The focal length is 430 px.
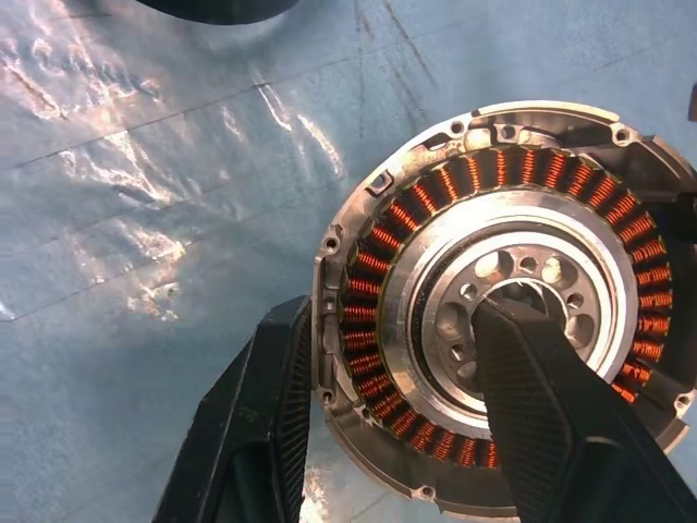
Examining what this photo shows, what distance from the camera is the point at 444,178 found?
93mm

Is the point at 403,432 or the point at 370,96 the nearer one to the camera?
the point at 403,432

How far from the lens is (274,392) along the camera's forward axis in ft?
0.213

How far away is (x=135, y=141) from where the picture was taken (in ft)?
0.361

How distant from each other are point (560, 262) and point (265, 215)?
0.075m

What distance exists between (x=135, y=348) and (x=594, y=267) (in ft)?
0.368

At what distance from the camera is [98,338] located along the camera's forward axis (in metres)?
0.106

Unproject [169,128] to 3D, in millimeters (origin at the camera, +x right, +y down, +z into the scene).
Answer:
(-45, -35, 112)

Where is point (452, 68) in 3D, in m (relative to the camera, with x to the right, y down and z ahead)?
(0.035, -0.062, 0.136)

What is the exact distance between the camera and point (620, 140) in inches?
3.75

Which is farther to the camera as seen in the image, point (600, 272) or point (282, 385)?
point (600, 272)

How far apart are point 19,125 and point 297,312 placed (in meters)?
0.082

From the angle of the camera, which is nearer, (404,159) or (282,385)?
(282,385)

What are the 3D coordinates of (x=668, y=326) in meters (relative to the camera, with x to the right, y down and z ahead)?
(0.077, 0.015, 0.101)

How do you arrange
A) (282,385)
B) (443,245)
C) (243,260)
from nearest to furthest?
(282,385)
(443,245)
(243,260)

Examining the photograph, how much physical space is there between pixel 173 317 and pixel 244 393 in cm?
5.4

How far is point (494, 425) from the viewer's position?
85 mm

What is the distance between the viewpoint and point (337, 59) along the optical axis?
126mm

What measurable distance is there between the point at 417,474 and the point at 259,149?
9.1 cm

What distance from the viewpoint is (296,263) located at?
121 mm

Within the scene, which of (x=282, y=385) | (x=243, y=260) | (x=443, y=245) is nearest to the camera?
(x=282, y=385)

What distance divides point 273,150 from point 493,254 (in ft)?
0.212

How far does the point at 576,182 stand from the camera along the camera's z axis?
0.317ft
